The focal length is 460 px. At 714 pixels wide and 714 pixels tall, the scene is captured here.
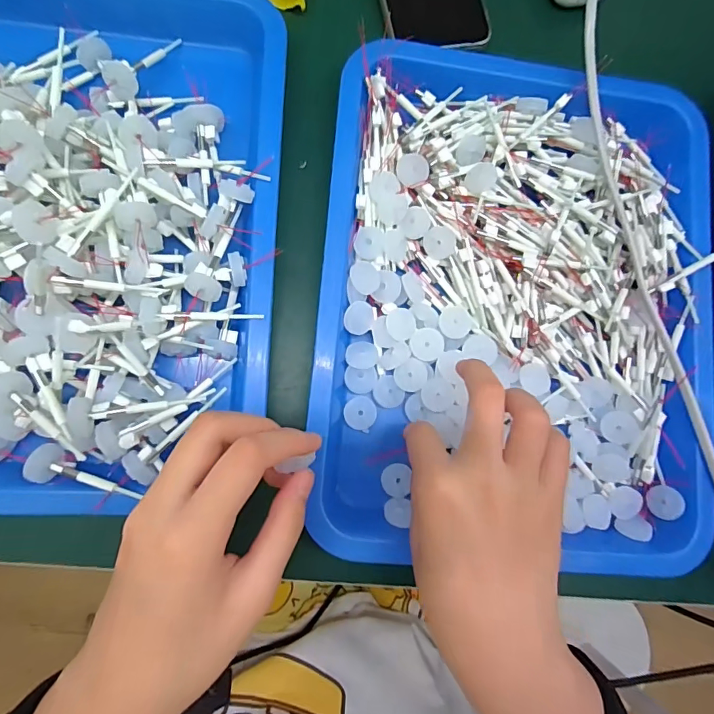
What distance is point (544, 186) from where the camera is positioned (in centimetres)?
30.7

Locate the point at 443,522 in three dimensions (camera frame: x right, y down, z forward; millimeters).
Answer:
(40, 76, 214)

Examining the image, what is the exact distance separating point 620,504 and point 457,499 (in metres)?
0.156

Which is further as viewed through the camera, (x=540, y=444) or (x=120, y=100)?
(x=120, y=100)

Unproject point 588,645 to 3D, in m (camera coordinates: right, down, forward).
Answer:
(0.513, 0.638, 1.046)

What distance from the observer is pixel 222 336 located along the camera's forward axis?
285 mm

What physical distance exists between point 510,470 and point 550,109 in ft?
0.812

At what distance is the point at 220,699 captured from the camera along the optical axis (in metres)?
0.259

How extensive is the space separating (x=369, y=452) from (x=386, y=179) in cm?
17.7

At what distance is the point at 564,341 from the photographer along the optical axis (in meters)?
0.309

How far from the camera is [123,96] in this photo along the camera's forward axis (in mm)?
279

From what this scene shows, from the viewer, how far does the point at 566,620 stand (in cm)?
108.3

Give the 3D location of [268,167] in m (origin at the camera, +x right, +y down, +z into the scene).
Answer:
(-0.054, -0.117, 0.277)

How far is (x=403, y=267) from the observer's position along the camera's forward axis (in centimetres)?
30.4

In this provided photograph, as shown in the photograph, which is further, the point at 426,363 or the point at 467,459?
the point at 426,363

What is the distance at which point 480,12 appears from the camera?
33.3 cm

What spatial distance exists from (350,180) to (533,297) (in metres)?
0.143

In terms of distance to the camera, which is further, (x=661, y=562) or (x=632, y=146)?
(x=632, y=146)

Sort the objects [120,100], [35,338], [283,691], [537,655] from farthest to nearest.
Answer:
[283,691] > [120,100] > [35,338] > [537,655]

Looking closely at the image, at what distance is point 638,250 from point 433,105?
0.167 metres

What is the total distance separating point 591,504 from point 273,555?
0.209 m

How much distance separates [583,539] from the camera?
29.6cm

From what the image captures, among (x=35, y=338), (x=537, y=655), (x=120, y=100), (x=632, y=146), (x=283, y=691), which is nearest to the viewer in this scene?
(x=537, y=655)
